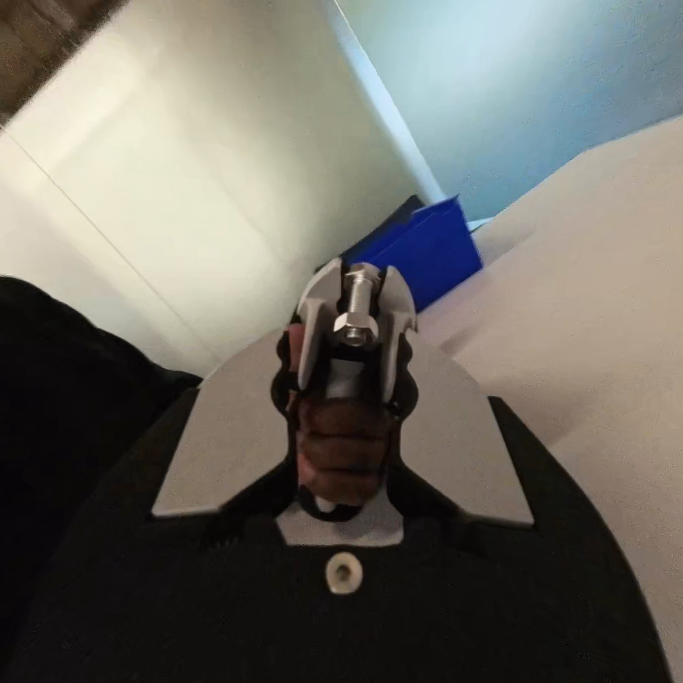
1. Compute the depth of pixel (60, 48) in camera coordinates.
1) 100.0 centimeters
2) 215.9 centimeters
3) 1006.1 centimeters
4) 466.0 centimeters
2
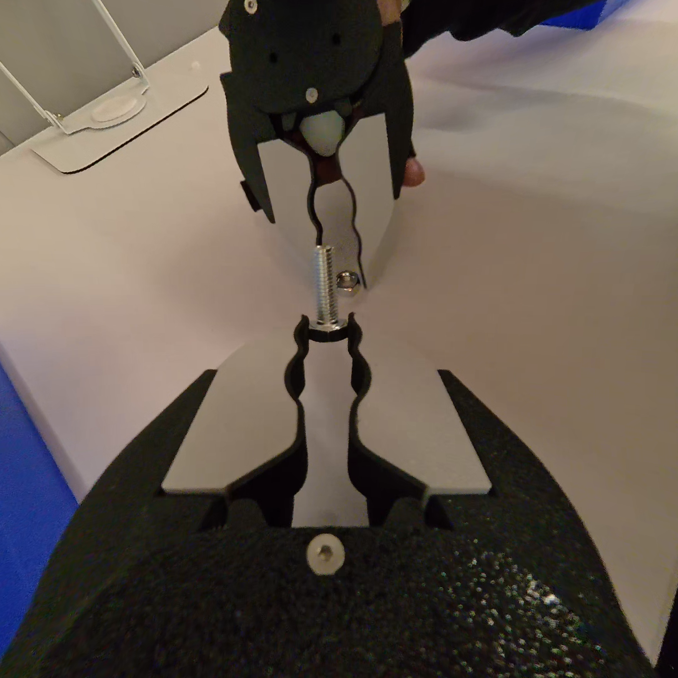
2. Compute the depth of pixel (619, 95) in camera coordinates.
1) 13.5 centimeters
2) 27.3 centimeters
2
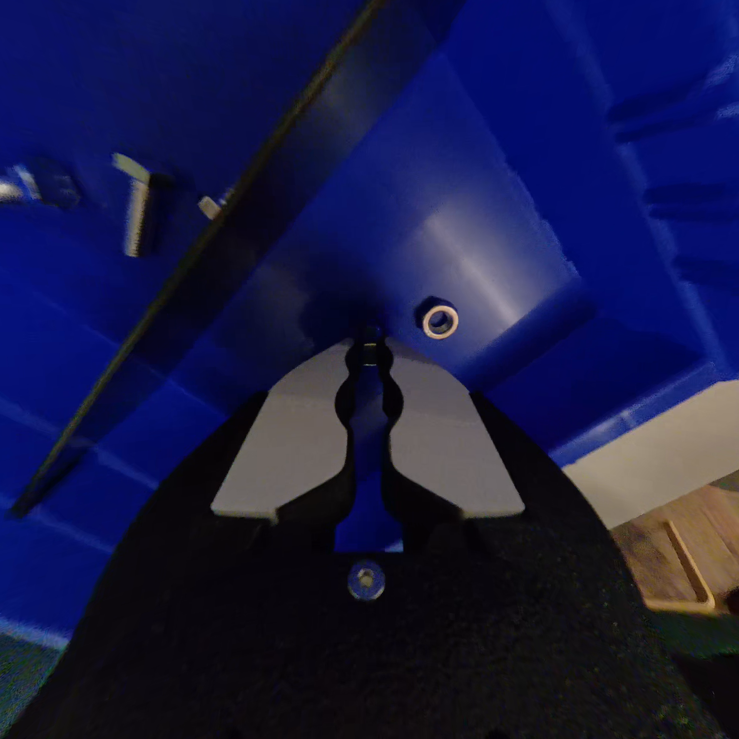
3. Compute the depth of pixel (343, 69) in camera coordinates.
1) 9.7 centimeters
2) 78.4 centimeters
3) 19.4 centimeters
4) 39.0 centimeters
1
